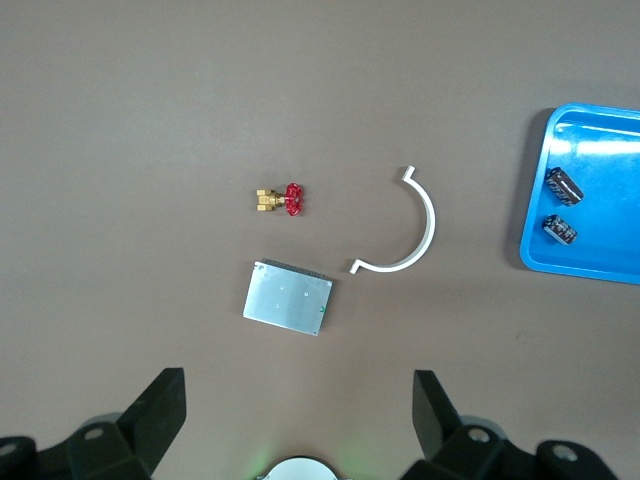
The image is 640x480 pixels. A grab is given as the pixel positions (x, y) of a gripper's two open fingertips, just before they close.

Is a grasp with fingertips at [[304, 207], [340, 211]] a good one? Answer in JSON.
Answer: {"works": false, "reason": "misses"}

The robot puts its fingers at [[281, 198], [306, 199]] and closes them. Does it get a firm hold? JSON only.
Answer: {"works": true}

